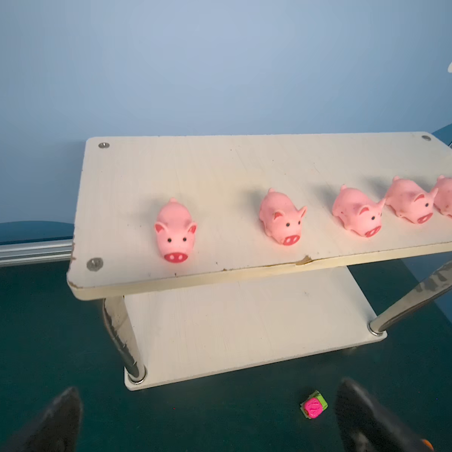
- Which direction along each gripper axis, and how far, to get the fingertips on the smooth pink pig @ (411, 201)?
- The move is 20.3 cm to the right, 1.6 cm up and 17.6 cm forward.
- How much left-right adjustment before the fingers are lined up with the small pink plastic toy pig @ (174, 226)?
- Roughly 2.0 cm to the left for the small pink plastic toy pig @ (174, 226).
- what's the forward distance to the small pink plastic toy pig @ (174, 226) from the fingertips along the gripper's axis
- About 11.0 cm along the axis.
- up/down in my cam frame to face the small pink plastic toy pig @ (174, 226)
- Up, in the image.
